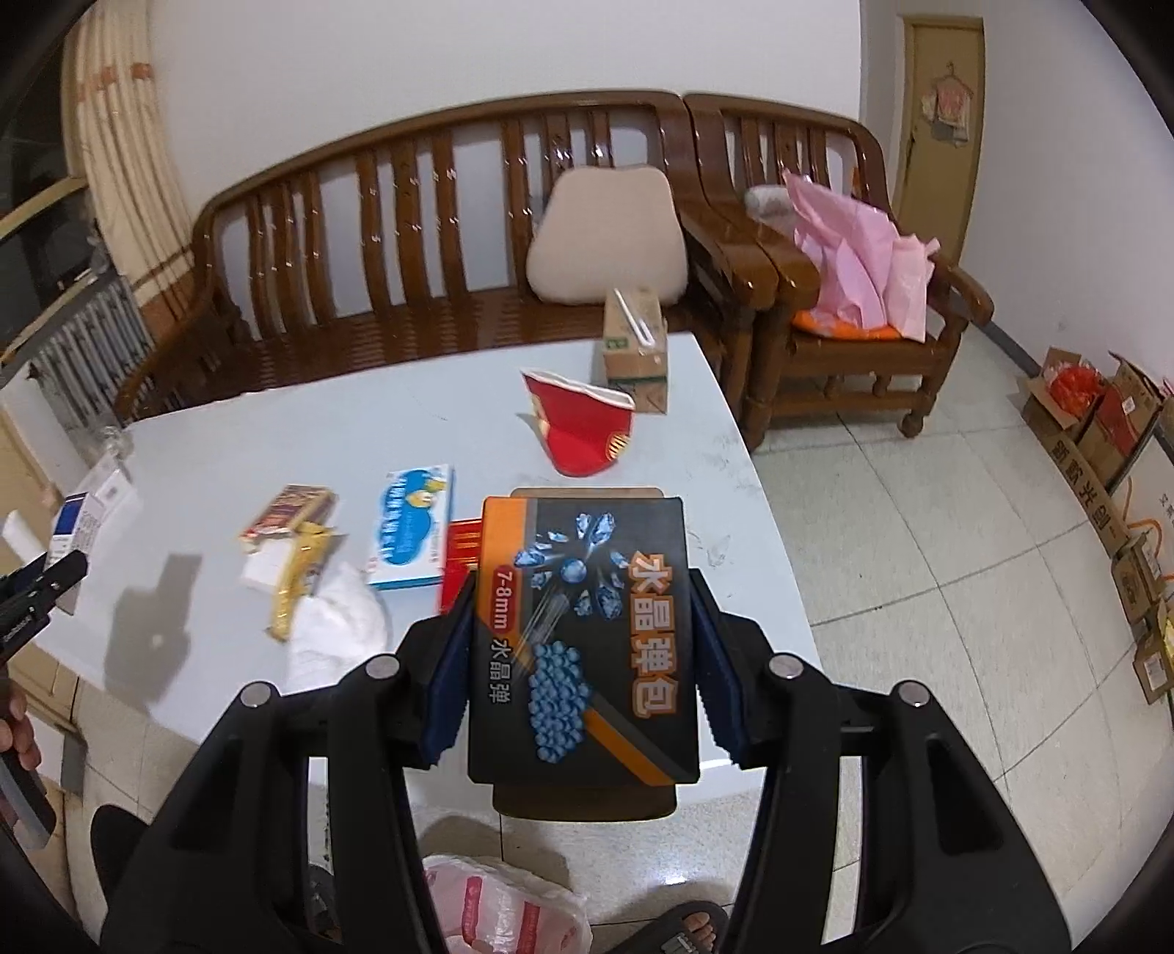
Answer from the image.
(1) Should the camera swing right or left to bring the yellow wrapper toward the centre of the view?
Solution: left
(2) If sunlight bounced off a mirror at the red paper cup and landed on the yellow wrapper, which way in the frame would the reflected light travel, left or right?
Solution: left
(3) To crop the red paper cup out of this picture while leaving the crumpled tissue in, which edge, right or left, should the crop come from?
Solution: right
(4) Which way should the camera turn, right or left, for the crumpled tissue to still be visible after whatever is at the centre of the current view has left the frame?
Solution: left
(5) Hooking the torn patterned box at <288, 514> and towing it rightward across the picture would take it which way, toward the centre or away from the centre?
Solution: toward the centre
